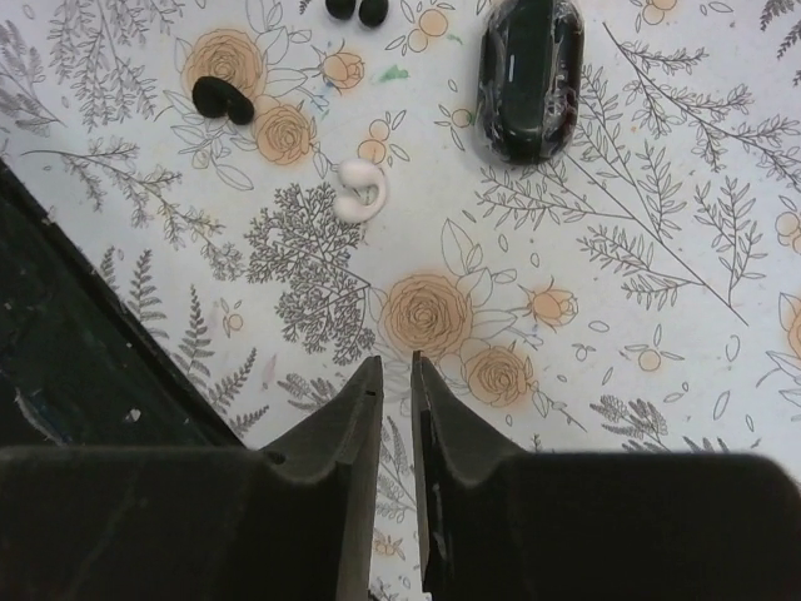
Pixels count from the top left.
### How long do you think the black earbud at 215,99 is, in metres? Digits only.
0.025

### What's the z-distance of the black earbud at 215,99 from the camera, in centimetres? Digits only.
21.3

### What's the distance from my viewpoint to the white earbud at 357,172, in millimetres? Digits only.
217

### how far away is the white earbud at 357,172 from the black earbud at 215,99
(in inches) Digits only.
2.7

